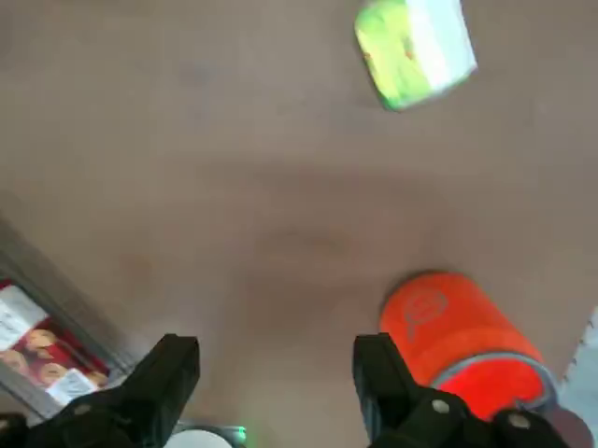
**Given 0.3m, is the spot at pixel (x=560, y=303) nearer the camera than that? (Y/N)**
N

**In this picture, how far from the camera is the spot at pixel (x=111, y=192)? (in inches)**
The camera is 21.7in from the spot at pixel (x=111, y=192).

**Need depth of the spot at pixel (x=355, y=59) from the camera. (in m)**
Its depth is about 0.495m.

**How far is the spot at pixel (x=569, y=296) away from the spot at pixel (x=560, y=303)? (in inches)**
0.7in

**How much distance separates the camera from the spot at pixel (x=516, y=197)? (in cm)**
The depth is 55.4cm.

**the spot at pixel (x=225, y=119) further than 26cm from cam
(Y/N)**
Y

